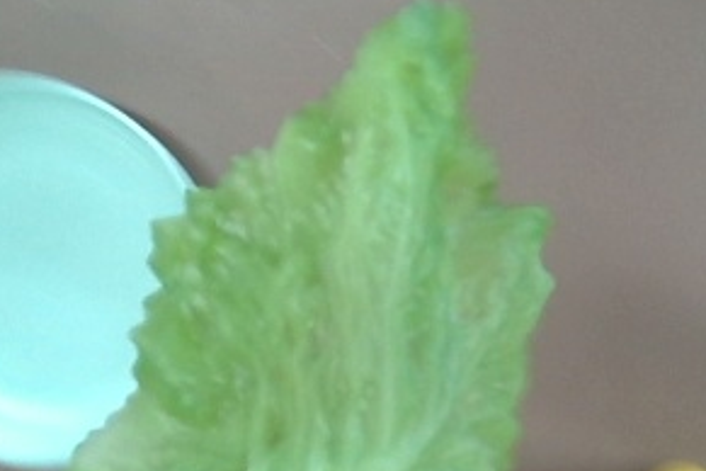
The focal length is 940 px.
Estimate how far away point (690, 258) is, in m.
0.49
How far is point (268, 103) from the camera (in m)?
0.48
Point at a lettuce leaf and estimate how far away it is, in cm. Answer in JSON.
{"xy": [316, 433], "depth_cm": 13.6}
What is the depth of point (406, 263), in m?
0.15
